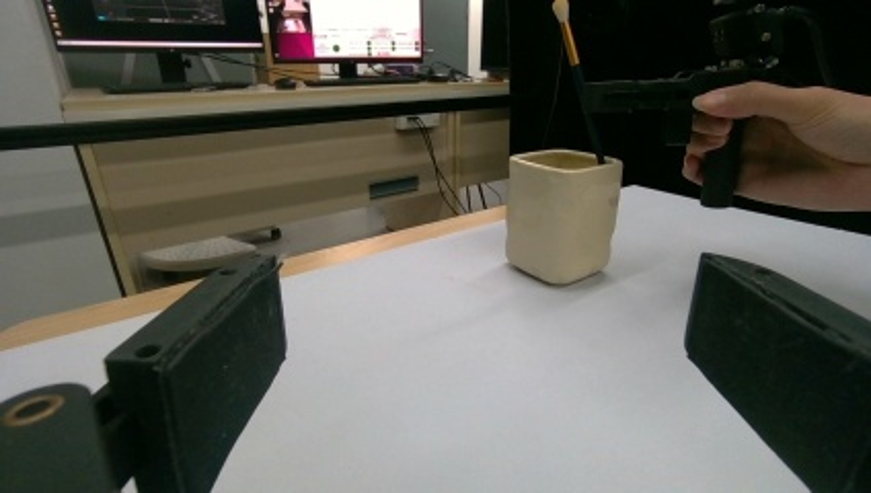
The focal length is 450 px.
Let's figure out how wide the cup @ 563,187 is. 9.5cm
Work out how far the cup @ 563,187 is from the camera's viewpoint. 36.2cm
